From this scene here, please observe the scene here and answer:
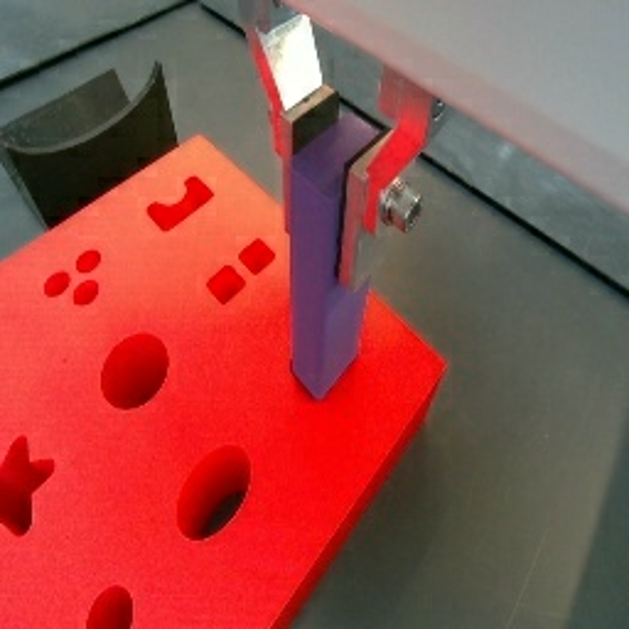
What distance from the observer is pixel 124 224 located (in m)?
0.25

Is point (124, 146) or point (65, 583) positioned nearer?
point (65, 583)

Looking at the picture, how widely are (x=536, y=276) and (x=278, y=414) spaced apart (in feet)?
0.76

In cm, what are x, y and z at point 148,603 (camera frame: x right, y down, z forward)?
(-6.4, 8.6, 15.3)

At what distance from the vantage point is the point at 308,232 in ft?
0.44

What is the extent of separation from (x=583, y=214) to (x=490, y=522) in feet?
0.68

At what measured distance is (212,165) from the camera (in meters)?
0.28

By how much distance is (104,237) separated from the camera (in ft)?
0.81

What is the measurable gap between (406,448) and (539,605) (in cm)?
8.8

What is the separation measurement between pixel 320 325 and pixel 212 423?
70 millimetres

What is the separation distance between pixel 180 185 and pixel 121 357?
105 mm

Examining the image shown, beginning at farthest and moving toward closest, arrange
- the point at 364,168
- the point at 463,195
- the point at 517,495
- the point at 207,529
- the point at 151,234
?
1. the point at 463,195
2. the point at 151,234
3. the point at 517,495
4. the point at 207,529
5. the point at 364,168

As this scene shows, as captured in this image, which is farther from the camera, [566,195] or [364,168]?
[566,195]

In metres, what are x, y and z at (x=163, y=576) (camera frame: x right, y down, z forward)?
(-0.059, 0.080, 0.157)

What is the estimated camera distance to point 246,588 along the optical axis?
6.15 inches

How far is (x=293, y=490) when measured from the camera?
0.17 m

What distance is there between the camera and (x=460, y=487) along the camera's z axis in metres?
0.23

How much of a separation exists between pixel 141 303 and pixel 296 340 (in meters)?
0.10

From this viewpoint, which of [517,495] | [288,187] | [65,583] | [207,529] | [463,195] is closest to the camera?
[288,187]

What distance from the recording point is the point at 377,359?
20.8 centimetres

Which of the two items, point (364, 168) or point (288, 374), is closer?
point (364, 168)

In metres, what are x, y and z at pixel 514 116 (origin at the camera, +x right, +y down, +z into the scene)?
(0.035, -0.025, 0.064)

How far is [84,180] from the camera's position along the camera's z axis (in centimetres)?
29.3
